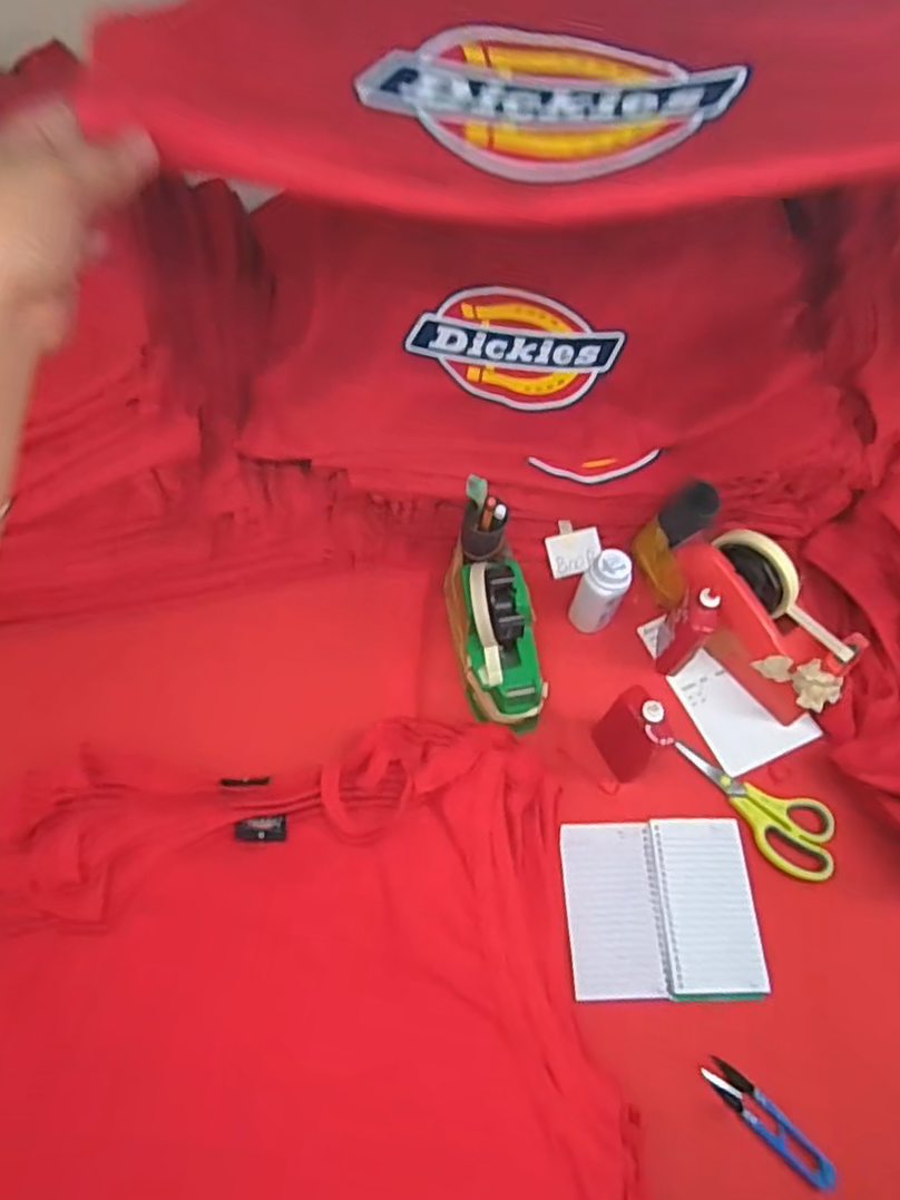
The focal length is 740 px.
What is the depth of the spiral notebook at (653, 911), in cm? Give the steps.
Opposite edges: (566, 912), (756, 913)
Real span ≈ 15.8 cm
Span in the image = √((756 − 566)² + (913 − 912)²) = 190 px
Depth = focal length × real span / span in the image = 740 × 15.8 / 190 = 61.5 cm
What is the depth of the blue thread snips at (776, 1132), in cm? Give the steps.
Opposite edges: (709, 1064), (834, 1189)
Real span ≈ 13.1 cm
Span in the image = √((834 − 709)² + (1189 − 1064)²) = 177 px
Depth = focal length × real span / span in the image = 740 × 13.1 / 177 = 54.8 cm
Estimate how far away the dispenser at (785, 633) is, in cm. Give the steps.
Opposite edges: (692, 541), (835, 702)
Real span ≈ 20.1 cm
Span in the image = √((835 − 692)² + (702 − 541)²) = 215 px
Depth = focal length × real span / span in the image = 740 × 20.1 / 215 = 69.2 cm
